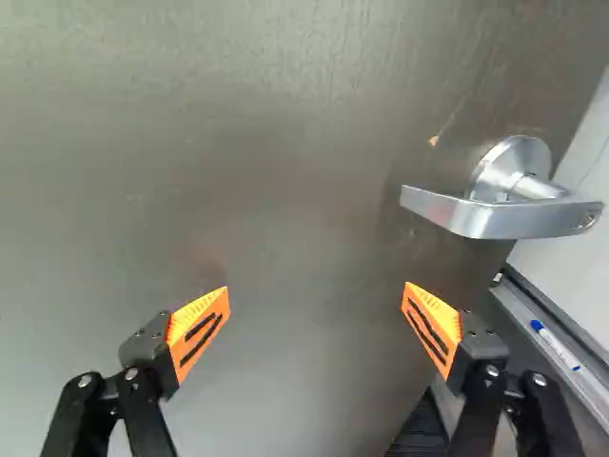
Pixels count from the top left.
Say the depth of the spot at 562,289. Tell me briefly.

The depth is 19.5 inches.

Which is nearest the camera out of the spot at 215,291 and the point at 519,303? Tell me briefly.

The spot at 215,291 is closer.

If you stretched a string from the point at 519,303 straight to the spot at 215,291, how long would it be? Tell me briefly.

It's about 29.0 inches.

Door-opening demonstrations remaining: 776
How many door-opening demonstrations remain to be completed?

776 demonstrations

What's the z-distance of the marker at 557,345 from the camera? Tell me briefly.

I'd say 18.1 inches.

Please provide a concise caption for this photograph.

A gripper with two orange-tipped fingers is positioned in front of a dark door with a metal lever.

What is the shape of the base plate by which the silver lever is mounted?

Round

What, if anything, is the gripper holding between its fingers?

The gripper is not holding anything; its fingers are open and apart.

